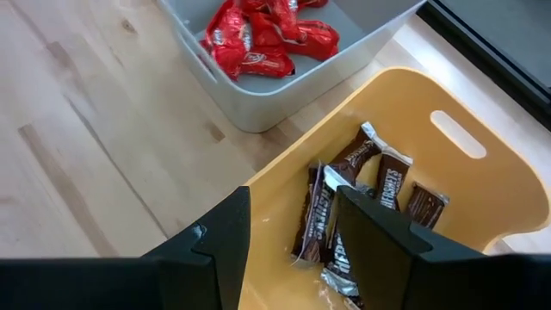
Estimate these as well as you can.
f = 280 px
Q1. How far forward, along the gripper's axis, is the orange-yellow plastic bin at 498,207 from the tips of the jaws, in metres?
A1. around 0.076 metres

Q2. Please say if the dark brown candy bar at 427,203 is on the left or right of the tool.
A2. right

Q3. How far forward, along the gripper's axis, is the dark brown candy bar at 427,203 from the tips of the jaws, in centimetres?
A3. around 11.1 centimetres

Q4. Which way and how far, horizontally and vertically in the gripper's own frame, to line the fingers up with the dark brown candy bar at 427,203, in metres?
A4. 0.119 metres to the right, 0.067 metres down

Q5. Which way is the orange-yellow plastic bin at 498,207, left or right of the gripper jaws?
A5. right

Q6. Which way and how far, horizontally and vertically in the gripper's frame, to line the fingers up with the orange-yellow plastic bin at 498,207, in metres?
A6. 0.149 metres to the right, 0.050 metres down

